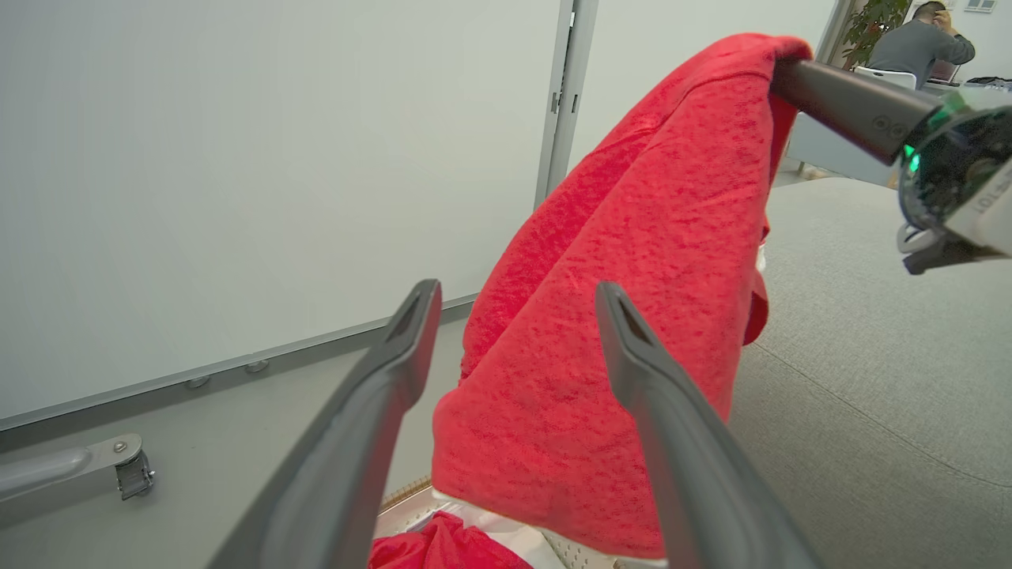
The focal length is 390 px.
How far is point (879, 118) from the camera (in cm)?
13.5
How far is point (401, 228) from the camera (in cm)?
68.6
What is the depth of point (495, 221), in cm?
79.6
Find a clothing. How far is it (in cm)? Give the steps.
Pixel: (648, 222)
Edges: (534, 526), (728, 38)
Span in the image = √((728 − 534)² + (526 − 38)²) = 525 px
Real span ≈ 21.0 cm
Depth = focal length × real span / span in the image = 390 × 21.0 / 525 = 15.6 cm
